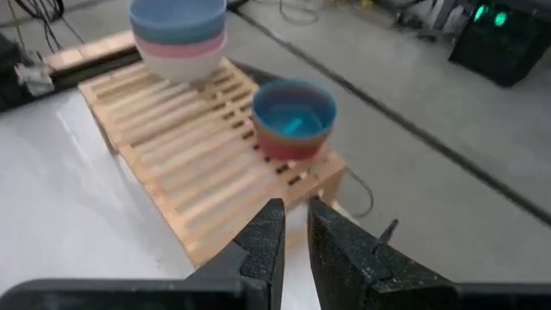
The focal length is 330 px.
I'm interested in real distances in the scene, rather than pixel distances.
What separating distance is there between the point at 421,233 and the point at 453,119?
956 mm

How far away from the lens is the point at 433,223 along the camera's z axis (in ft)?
5.28

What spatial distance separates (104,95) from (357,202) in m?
1.34

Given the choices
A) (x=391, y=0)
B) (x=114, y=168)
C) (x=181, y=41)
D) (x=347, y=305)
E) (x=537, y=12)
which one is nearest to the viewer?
(x=347, y=305)

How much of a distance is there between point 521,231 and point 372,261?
196.6cm

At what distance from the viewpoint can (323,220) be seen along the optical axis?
8.6 cm

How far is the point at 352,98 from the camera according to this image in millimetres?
2242

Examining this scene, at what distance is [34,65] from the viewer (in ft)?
2.72

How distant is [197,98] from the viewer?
58.3cm

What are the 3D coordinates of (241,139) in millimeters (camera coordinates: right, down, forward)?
(-54, -25, 522)

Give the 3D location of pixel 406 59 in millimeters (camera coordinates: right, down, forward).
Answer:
(1029, -753, 2628)

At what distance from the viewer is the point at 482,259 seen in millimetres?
1501

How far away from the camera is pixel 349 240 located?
0.07 m

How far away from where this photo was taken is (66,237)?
57.7 cm

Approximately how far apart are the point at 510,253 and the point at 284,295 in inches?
57.73

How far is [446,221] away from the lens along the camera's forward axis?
162.3cm

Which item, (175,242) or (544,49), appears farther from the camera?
(544,49)

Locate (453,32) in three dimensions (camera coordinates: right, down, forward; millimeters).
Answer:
(1496, -1036, 2828)

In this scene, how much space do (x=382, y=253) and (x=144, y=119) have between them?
1.725 ft

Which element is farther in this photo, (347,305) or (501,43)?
(501,43)

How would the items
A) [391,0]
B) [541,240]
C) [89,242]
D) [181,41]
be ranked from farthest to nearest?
[391,0], [541,240], [89,242], [181,41]

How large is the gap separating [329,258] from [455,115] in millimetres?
2418

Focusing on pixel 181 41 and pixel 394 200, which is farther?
pixel 394 200
